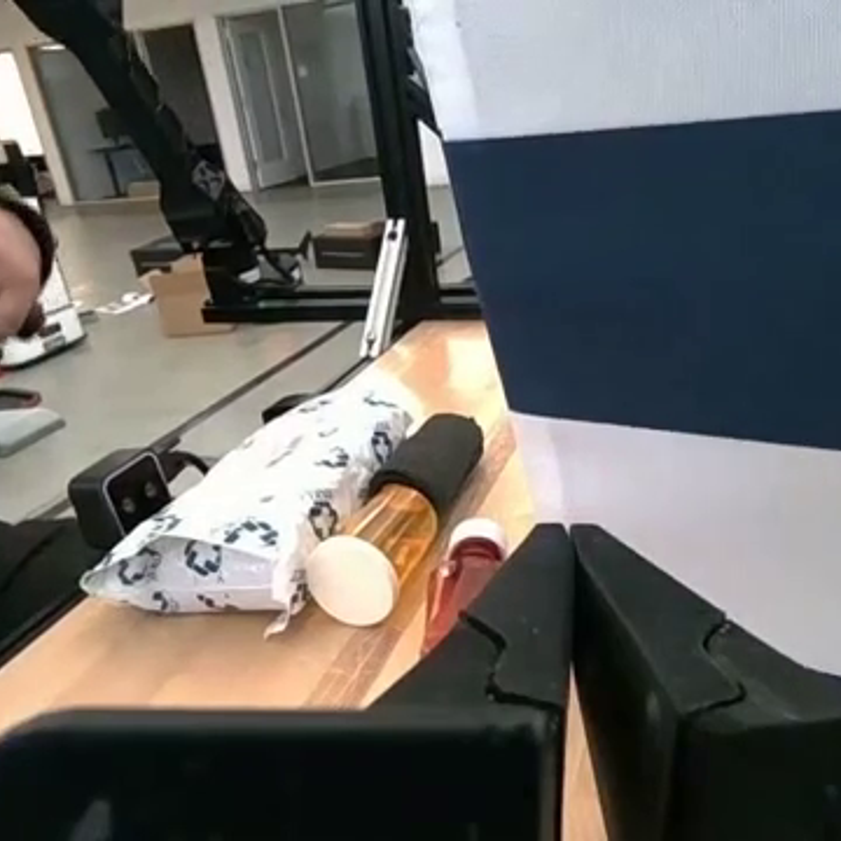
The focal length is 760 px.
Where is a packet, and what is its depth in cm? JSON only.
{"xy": [255, 526], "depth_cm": 35.3}
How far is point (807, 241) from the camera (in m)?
0.116
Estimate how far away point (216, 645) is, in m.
0.359
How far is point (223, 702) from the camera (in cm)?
32.5
